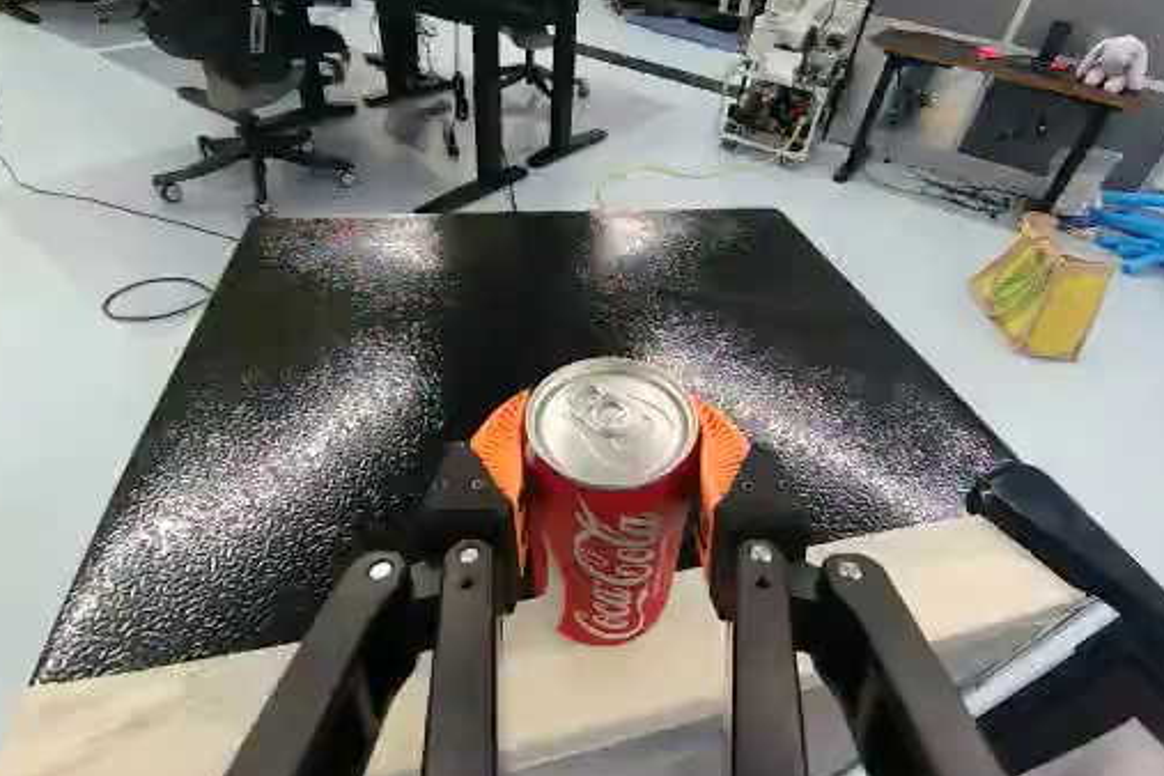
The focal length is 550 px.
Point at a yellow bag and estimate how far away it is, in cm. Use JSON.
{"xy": [1041, 292], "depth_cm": 173.7}
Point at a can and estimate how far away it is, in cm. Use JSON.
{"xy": [607, 423], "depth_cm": 17.2}
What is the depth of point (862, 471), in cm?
30.2
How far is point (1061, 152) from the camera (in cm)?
260.9
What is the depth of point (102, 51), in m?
2.973
